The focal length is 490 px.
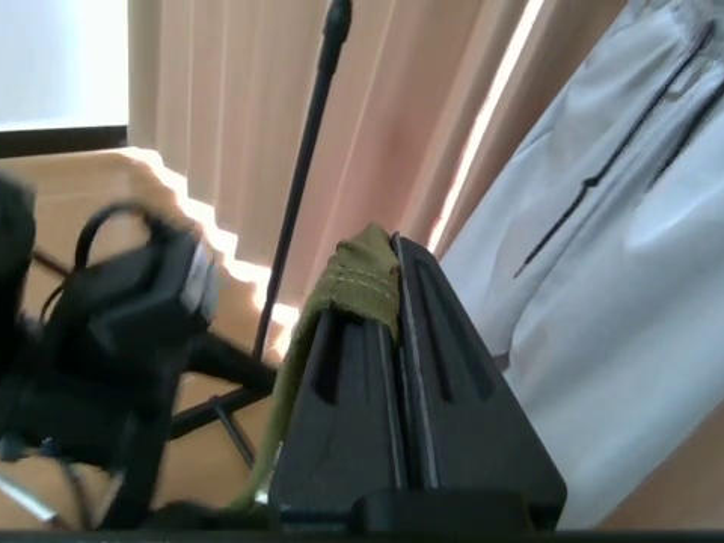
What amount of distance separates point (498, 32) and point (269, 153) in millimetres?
534

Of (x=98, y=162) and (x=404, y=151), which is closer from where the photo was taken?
(x=404, y=151)

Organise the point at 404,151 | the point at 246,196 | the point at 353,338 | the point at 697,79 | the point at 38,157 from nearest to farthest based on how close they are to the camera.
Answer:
the point at 353,338 → the point at 697,79 → the point at 404,151 → the point at 246,196 → the point at 38,157

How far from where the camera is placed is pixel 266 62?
2.914 feet

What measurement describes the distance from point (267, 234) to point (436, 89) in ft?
1.929

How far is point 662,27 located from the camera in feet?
1.619

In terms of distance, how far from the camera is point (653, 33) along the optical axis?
0.500m

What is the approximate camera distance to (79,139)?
176.0 centimetres

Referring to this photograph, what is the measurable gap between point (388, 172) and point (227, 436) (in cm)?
61.9

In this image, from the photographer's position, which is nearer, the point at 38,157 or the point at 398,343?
the point at 398,343

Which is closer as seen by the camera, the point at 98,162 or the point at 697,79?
the point at 697,79

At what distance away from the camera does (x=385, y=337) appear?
0.101m

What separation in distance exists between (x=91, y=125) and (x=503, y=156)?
1.641 m

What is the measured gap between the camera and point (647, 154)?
0.530 meters

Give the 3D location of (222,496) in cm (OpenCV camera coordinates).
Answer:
(-25.8, 41.8, 90.0)

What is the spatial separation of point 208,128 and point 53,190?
2.514 ft

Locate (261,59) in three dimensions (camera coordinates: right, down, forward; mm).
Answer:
(-182, -385, 889)

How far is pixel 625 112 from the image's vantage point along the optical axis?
0.539m

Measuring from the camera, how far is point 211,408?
103.2 centimetres

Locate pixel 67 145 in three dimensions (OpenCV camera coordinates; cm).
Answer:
(-106.9, -45.6, 174.7)

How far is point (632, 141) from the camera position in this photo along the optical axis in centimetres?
54.2

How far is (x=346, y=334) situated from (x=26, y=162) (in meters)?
1.953

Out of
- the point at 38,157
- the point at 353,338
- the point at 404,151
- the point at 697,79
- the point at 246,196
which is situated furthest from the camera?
the point at 38,157
